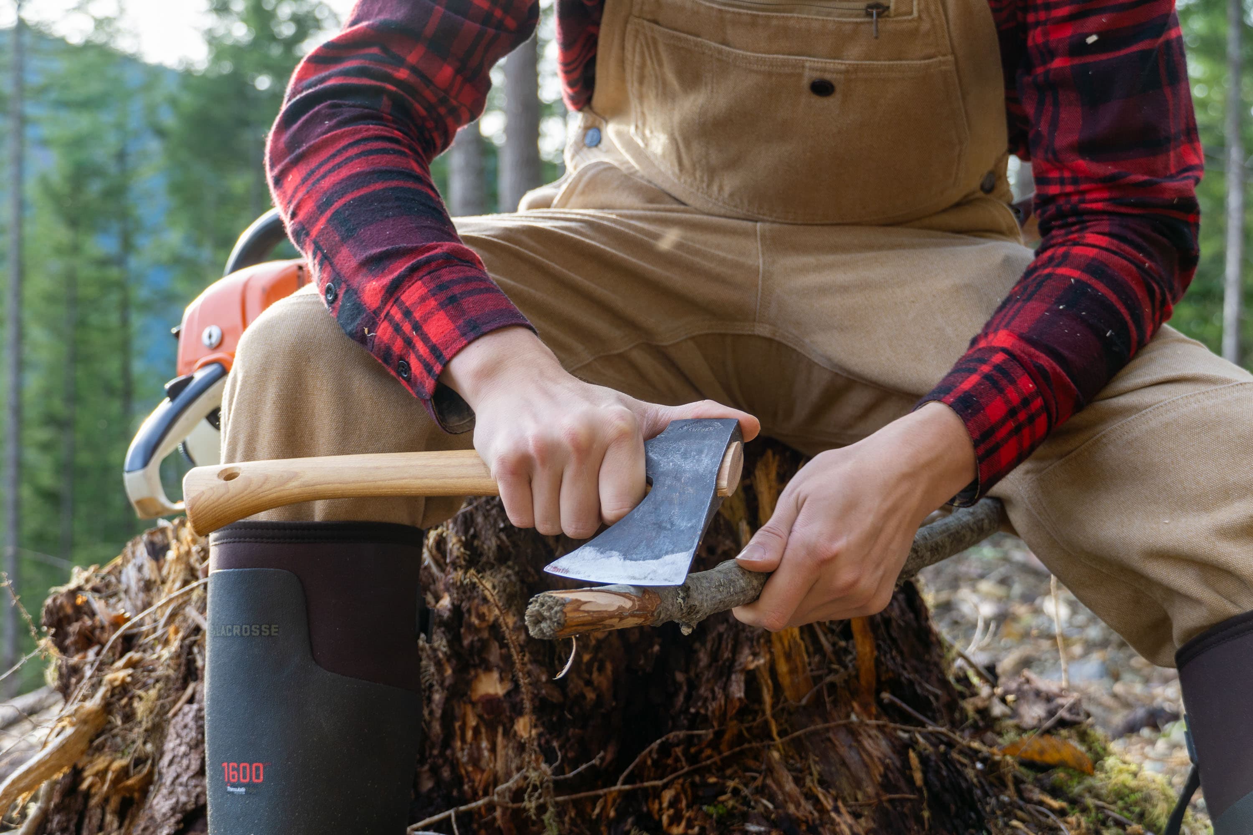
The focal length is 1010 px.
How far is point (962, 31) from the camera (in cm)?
80.4
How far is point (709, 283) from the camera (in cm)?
84.0
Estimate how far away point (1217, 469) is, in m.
0.624
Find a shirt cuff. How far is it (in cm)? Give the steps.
Location: (440, 335)
Edges: (412, 393), (473, 268)
Apparent size = √((473 - 412)² + (393 - 268)²) = 139 px
Actual size ≈ 8.6 cm
Depth = focal length · actual size / apparent size = 1010 · 8.6 / 139 = 62.5 cm
